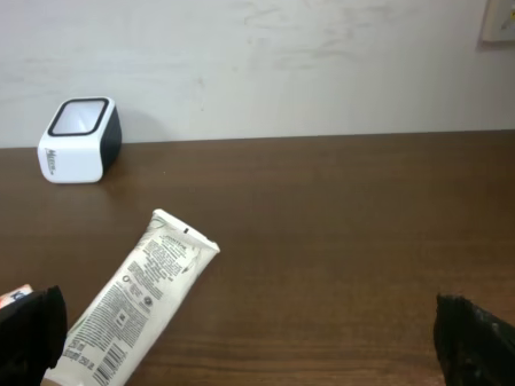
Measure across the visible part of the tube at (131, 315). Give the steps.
Real size ≈ 5.4 cm
Edges: (100, 293), (158, 334)
Apparent size = √((158 − 100)² + (334 − 293)²) = 71 px
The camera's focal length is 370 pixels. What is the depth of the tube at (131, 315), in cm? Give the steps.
Depth = focal length × real size / apparent size = 370 × 5.4 / 71 = 28.1 cm
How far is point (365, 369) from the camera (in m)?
0.26
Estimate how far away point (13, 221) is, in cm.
45.3
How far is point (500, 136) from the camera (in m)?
0.59
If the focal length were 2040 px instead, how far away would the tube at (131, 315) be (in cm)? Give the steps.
Depth = focal length × real size / apparent size = 2040 × 5.4 / 71 = 155.2 cm
